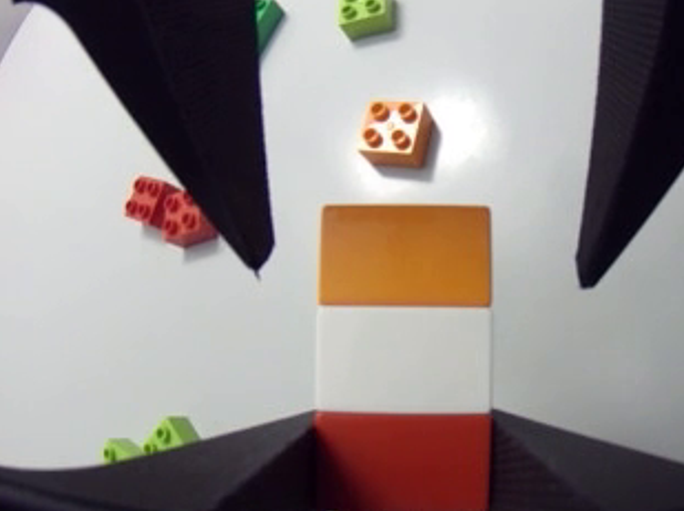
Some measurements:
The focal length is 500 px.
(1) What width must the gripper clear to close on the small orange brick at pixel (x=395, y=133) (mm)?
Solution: approximately 37 mm
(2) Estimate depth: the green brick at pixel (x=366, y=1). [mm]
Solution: approximately 280 mm
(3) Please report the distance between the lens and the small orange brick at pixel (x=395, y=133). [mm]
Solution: approximately 251 mm
